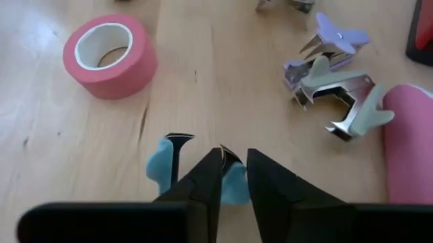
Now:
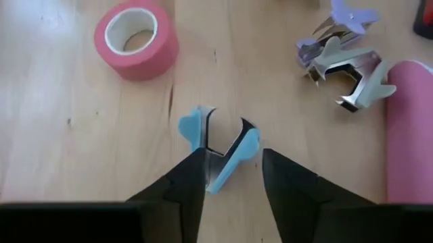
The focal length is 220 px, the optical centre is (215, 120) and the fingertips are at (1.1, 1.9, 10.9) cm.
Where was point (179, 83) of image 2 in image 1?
[155, 103]
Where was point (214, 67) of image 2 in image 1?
[194, 88]
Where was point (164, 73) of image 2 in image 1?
[138, 92]
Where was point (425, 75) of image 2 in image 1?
[424, 100]
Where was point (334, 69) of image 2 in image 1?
[323, 92]
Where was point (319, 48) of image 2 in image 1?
[307, 70]
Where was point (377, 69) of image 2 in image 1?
[371, 93]
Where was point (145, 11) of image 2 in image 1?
[121, 26]
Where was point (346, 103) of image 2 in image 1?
[337, 130]
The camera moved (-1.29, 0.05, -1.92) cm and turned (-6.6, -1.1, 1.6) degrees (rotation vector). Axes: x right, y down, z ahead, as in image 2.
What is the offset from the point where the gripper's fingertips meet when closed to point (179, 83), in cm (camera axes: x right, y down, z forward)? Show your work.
In image 1: (155, 103)
Lens distortion: small
With the camera's turn undone = (155, 103) rotated by (6.6, 1.1, -1.6) degrees = (158, 79)
Parallax in x = 158 - 179 = -21 px
Pixels from centre = 158 - 215 = -57 px
Depth = (focal length * move right - pixels from centre * move ahead) / parallax = (220 * (-1.29) - (-57) * (-1.92)) / (-21) = (-283.8 - 109.44) / (-21) = -393.24 / (-21) = 18.7 cm
Right of the camera = (x - centre x) * depth / focal length = (179 - 215) * 18.7 / 220 = -3.1 cm
Down from the camera = (y - centre y) * depth / focal length = (83 - 120) * 18.7 / 220 = -3.1 cm
Offset = (right, down, depth) - fingertips = (-3.1, -3.1, 18.7) - (1.1, 1.9, 10.9) = (-4.2, -5.0, 7.8) cm
Would closing now pinch that exact spot? no
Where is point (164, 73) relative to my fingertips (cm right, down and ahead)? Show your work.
In image 1: (138, 92)
Lens distortion: small
With the camera's turn undone = (138, 92) rotated by (6.6, 1.1, -1.6) degrees = (140, 68)
Parallax in x = 140 - 164 = -24 px
Pixels from centre = 140 - 215 = -75 px
Depth = (focal length * move right - pixels from centre * move ahead) / parallax = (220 * (-1.29) - (-75) * (-1.92)) / (-24) = (-283.8 - 144) / (-24) = -427.8 / (-24) = 17.8 cm
Right of the camera = (x - centre x) * depth / focal length = (164 - 215) * 17.8 / 220 = -4.1 cm
Down from the camera = (y - centre y) * depth / focal length = (73 - 120) * 17.8 / 220 = -3.8 cm
Offset = (right, down, depth) - fingertips = (-4.1, -3.8, 17.8) - (1.1, 1.9, 10.9) = (-5.2, -5.7, 6.9) cm
Would closing now pinch that exact spot? no
